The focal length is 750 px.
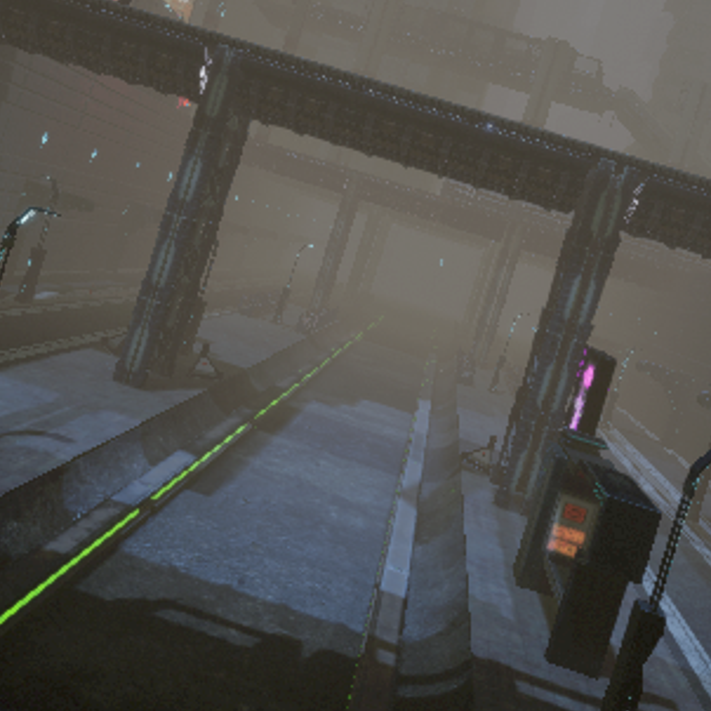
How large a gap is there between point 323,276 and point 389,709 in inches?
1906

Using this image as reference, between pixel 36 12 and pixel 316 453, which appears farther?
pixel 316 453

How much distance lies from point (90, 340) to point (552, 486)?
20.1 meters

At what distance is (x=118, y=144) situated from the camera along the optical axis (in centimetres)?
4732

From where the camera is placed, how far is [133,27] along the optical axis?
2444 cm

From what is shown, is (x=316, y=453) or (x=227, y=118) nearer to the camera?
(x=227, y=118)

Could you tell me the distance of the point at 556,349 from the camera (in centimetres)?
2462

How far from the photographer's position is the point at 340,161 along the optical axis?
2722 inches

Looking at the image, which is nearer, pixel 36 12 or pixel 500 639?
pixel 500 639

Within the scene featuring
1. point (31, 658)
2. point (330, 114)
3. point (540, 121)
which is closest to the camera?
point (31, 658)

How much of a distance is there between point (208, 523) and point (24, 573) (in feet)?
21.0

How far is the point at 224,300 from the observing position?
54.6 metres

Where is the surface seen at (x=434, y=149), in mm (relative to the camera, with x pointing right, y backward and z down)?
(2675, -24203, -6952)

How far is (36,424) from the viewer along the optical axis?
820 inches

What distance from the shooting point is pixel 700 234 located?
924 inches

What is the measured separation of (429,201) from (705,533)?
34.8 meters

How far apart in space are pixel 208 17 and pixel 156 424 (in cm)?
5083

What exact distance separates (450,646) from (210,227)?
1720cm

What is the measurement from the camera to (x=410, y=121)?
2394 cm

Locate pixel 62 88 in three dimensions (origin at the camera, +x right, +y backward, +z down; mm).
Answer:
(-15162, -38793, -14129)

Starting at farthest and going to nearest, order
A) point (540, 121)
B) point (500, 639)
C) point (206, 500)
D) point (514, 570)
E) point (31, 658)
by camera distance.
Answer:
1. point (540, 121)
2. point (206, 500)
3. point (514, 570)
4. point (500, 639)
5. point (31, 658)

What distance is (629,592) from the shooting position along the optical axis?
21.6m

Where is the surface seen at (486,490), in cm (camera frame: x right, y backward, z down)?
(469, -2715, 453)
